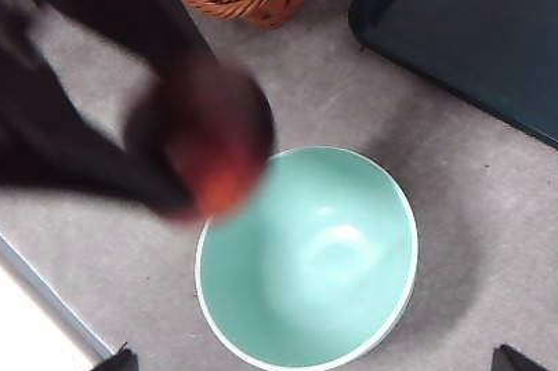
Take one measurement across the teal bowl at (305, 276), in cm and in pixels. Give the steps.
Real size ~ 11.9 cm
Opposite edges: (228, 348), (393, 181)
Size in the image = sqrt((393 - 228)**2 + (348 - 181)**2) = 235 px
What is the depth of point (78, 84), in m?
0.485
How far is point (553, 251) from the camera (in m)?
0.330
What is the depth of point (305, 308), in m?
0.358
